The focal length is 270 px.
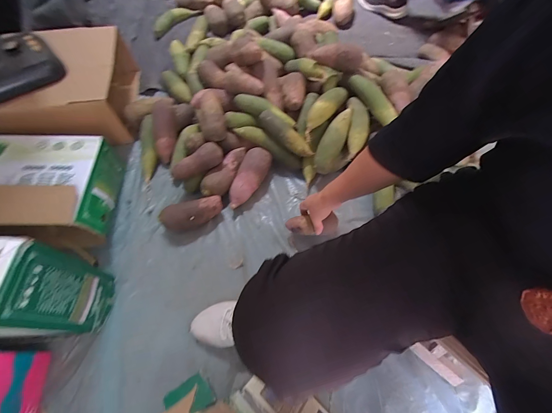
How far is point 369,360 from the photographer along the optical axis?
252mm

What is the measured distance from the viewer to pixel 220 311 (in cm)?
59.6

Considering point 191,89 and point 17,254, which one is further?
point 191,89

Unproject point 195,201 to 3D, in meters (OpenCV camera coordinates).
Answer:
(-0.211, -0.013, 0.718)

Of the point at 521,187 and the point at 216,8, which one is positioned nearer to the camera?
the point at 521,187

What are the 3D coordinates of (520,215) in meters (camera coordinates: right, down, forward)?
(0.220, 0.008, 0.247)

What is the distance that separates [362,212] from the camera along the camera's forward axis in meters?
0.77

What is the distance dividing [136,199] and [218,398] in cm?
55.7

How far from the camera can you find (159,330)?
0.64 metres

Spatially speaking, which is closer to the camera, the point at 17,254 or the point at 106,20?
the point at 17,254

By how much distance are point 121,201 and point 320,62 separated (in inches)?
27.55

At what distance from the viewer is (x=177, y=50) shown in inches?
40.83

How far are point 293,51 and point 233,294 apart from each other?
2.698 feet

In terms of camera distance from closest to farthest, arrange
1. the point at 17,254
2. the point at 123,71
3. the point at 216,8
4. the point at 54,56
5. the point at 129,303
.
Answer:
the point at 17,254 → the point at 129,303 → the point at 54,56 → the point at 123,71 → the point at 216,8

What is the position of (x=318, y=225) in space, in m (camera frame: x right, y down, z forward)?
(0.097, 0.045, 0.632)

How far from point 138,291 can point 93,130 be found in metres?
0.53

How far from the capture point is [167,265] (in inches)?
27.84

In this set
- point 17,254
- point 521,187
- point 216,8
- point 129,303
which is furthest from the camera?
point 216,8

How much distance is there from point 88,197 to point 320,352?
0.67 meters

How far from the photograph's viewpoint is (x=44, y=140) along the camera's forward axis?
71.7cm

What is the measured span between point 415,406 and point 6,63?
4.295 feet

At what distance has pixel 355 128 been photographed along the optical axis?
75.9 centimetres

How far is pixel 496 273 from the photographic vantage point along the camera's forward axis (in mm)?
292
